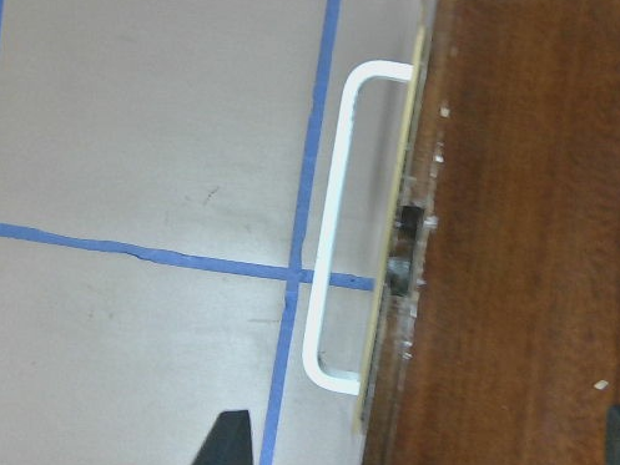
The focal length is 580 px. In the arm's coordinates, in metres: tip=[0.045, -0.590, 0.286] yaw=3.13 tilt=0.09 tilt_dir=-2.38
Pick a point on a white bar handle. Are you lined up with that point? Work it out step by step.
White bar handle: pixel (344, 382)
Where the gripper would land: (399, 343)
Error right in the image ≈ -0.024 m
Error up in the image ≈ -0.033 m
Image right, in the arm's axes = (cos(yaw), sin(yaw)) = (cos(3.13), sin(3.13)) = (-1.000, 0.012)
Image up, in the arm's axes = (-sin(yaw), cos(yaw)) = (-0.012, -1.000)
Move = error right × image right + error up × image up = -0.024 × (-1.000, 0.012) + (-0.033) × (-0.012, -1.000) = (0.024, 0.033) m
New position = tip + move = (0.045, -0.590) + (0.024, 0.033) = (0.069, -0.557) m
Length of the move = √(0.024² + 0.033²) = 0.041 m
Lined up (within 0.02 m)? 0.041 ≥ 0.02, so no
